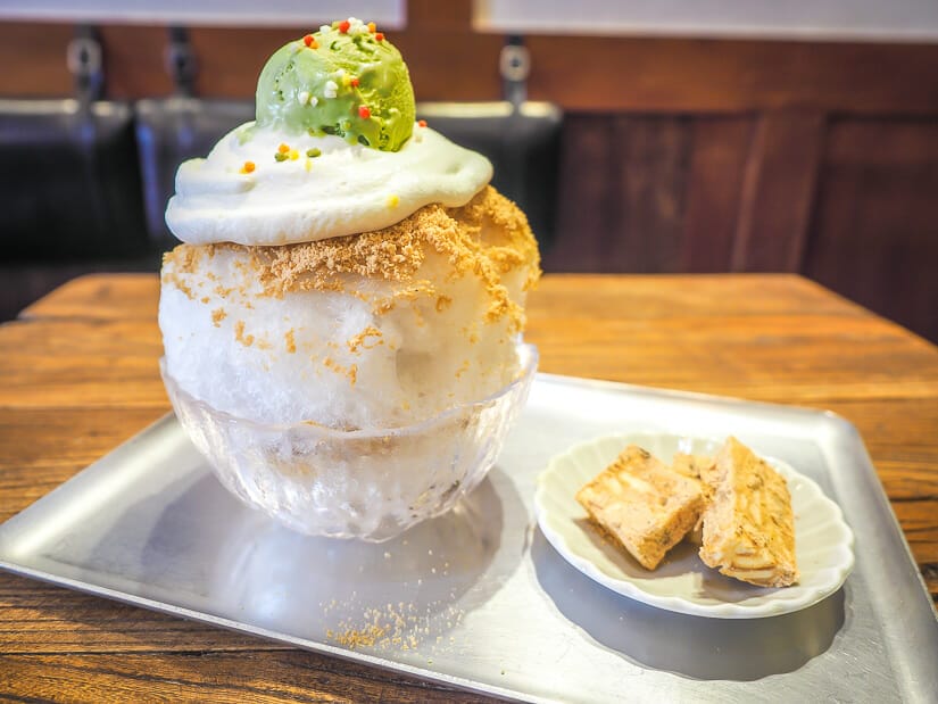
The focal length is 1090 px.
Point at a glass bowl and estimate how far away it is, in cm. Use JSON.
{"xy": [355, 460], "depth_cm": 36.3}
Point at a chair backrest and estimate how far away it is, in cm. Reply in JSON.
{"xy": [461, 124], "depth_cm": 91.1}
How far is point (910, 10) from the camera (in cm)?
101.0
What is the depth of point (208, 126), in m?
0.888
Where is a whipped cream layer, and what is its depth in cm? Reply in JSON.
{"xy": [314, 187], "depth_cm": 36.0}
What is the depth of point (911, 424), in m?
0.512
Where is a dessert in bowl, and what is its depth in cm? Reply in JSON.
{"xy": [346, 300], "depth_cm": 36.1}
